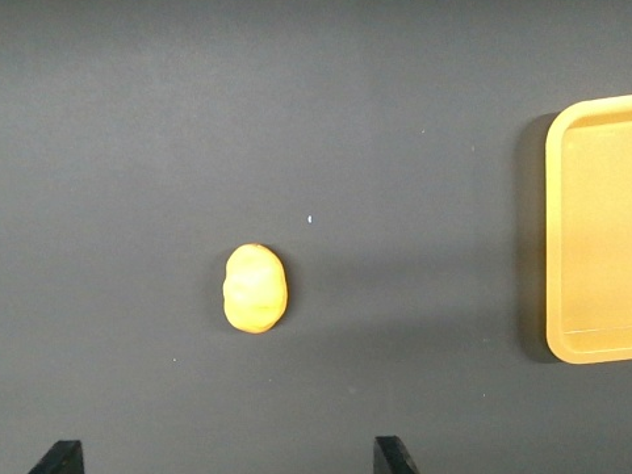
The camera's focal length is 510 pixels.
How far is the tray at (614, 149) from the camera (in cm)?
51.8
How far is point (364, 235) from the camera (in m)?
0.538
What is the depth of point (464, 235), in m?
0.532
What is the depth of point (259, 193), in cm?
53.3
